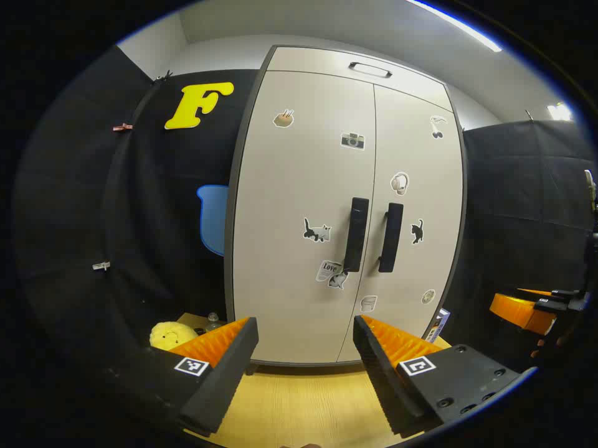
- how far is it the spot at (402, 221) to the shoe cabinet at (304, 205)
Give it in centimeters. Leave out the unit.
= 20.5
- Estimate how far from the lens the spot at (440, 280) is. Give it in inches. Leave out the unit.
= 15.1
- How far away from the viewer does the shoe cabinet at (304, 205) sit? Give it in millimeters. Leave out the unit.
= 363
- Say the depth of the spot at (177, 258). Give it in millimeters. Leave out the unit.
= 737
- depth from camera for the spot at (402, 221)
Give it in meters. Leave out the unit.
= 0.371
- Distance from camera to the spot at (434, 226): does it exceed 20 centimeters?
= yes
